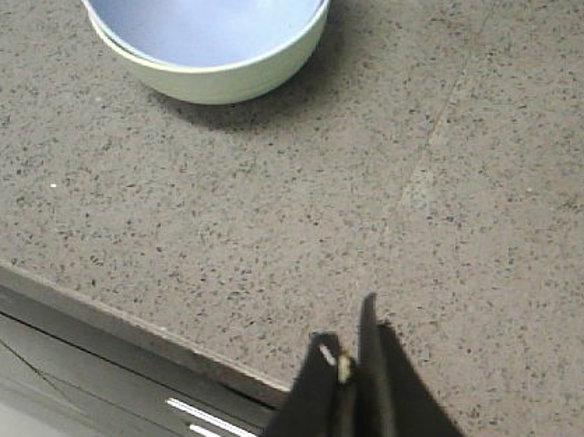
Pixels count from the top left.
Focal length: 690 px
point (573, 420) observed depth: 29.3 cm.
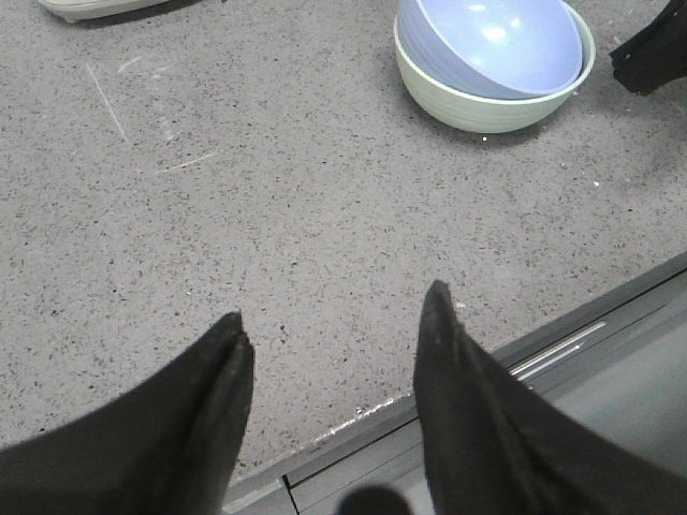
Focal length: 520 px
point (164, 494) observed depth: 7.0 cm.
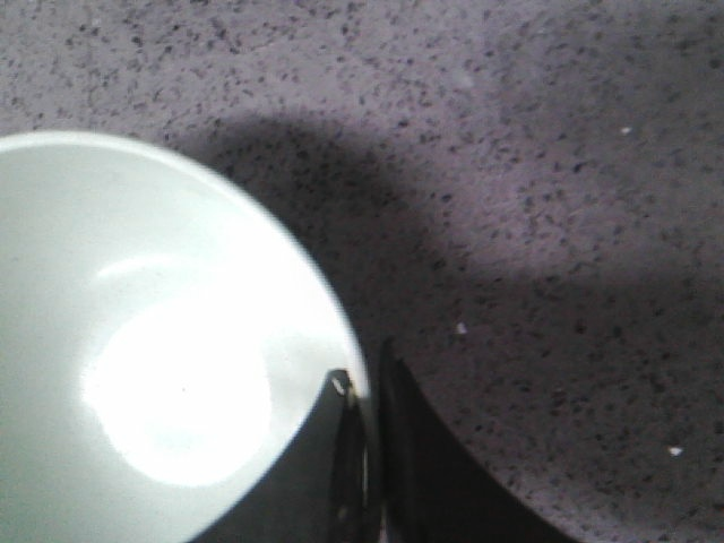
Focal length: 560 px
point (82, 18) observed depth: 19.2 cm.
